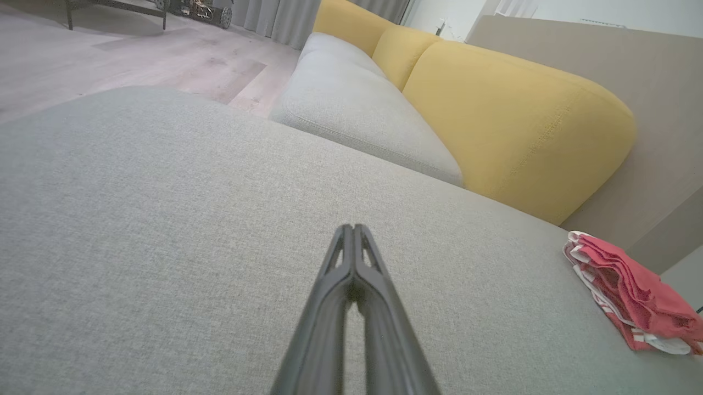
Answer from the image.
1. Work out whether the spot at pixel column 417, row 80 or the spot at pixel column 556, row 153 is the more distant one.
That's the spot at pixel column 417, row 80.
2. what's the real distance the spot at pixel column 290, row 50 to the spot at pixel column 613, row 147
In inches, please.
roughly 127.3 inches
3. Is the separation between the spot at pixel column 290, row 50 and the camera under 57 inches? Reply YES or NO.
NO.
4. Does the gap between the lens and the spot at pixel column 207, row 297 exceed 2.9 inches? Reply YES or NO.
YES.
